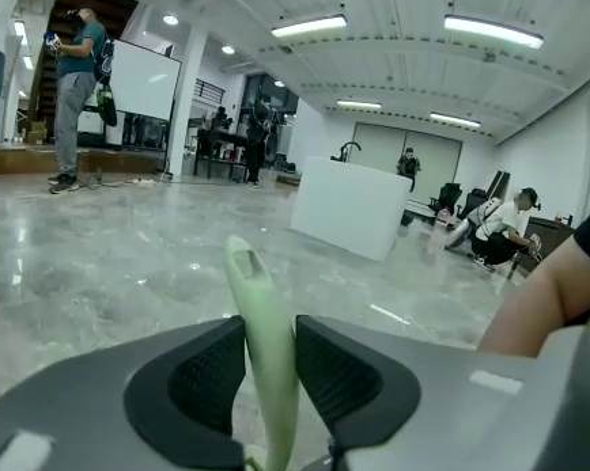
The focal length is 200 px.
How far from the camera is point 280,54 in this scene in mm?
3325

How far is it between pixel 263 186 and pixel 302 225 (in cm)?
248.4

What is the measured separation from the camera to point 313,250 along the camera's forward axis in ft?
4.10

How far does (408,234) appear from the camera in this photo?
2582mm

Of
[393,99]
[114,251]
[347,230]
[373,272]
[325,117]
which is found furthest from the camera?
[325,117]

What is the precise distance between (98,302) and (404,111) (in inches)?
283.83

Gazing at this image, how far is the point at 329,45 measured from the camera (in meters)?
2.71

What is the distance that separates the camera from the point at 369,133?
6295mm

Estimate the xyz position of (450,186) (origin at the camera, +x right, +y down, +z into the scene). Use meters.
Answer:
(3.960, -1.157, 4.521)

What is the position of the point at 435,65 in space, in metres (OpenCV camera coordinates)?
(2.566, -2.869, 2.559)

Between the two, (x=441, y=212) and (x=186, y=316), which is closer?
(x=186, y=316)

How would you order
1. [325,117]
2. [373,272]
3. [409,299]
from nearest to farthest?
[409,299]
[373,272]
[325,117]

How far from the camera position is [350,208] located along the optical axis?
1343mm

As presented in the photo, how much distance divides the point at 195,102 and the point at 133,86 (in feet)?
20.95

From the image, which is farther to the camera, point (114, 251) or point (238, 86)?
point (238, 86)

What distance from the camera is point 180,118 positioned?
251.4cm

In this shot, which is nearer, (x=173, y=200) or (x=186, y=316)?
(x=186, y=316)

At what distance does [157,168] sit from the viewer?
8.366 ft

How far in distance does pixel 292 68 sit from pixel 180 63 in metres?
2.94

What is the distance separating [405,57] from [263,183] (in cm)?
364.7

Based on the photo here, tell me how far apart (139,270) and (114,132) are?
3050 mm

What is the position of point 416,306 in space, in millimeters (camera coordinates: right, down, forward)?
(567, 331, 878)

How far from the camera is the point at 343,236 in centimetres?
140.1
